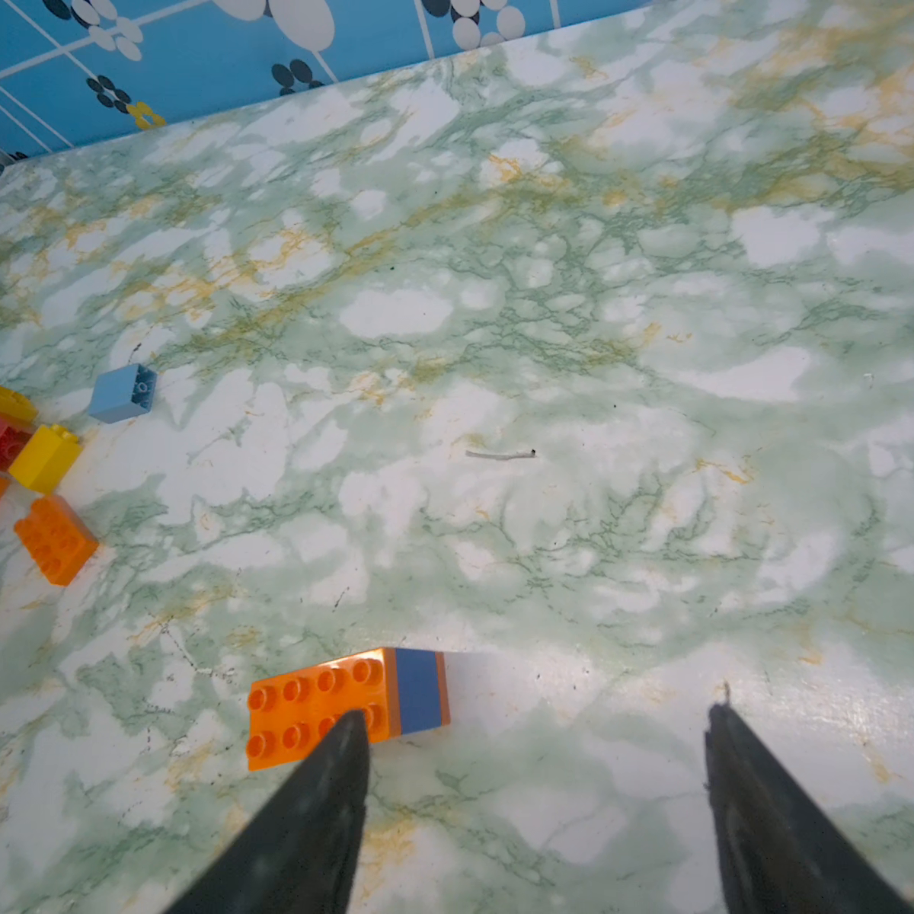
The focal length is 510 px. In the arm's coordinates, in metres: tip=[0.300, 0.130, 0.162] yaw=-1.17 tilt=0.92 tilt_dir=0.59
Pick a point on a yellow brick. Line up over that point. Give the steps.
Yellow brick: at (39, 468)
Spot straight below the gripper: (615, 720)
Error right in the picture ≈ -0.386 m
Error up in the picture ≈ 0.140 m
Picture right, in the arm's axes = (cos(yaw), sin(yaw)) = (cos(-1.17), sin(-1.17)) = (0.390, -0.921)
Picture up, in the arm's axes = (-sin(yaw), cos(yaw)) = (0.921, 0.390)
Move = error right × picture right + error up × picture up = -0.386 × (0.390, -0.921) + 0.140 × (0.921, 0.390) = (-0.022, 0.410) m
New position = tip + move = (0.300, 0.130) + (-0.022, 0.410) = (0.278, 0.540) m
Distance to move = √((-0.022)² + 0.410²) = 0.411 m
Lined up before the move (within 0.02 m)? 0.411 ≥ 0.02, so no
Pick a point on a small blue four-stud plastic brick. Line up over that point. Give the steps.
Small blue four-stud plastic brick: at (126, 385)
Spot straight below the gripper: (615, 720)
Error right in the picture ≈ -0.330 m
Error up in the picture ≈ 0.193 m
Picture right, in the arm's axes = (cos(yaw), sin(yaw)) = (cos(-1.17), sin(-1.17)) = (0.390, -0.921)
Picture up, in the arm's axes = (-sin(yaw), cos(yaw)) = (0.921, 0.390)
Move = error right × picture right + error up × picture up = -0.330 × (0.390, -0.921) + 0.193 × (0.921, 0.390) = (0.049, 0.379) m
New position = tip + move = (0.300, 0.130) + (0.049, 0.379) = (0.349, 0.509) m
Distance to move = √(0.049² + 0.379²) = 0.382 m
Lined up before the move (within 0.02 m)? 0.382 ≥ 0.02, so no
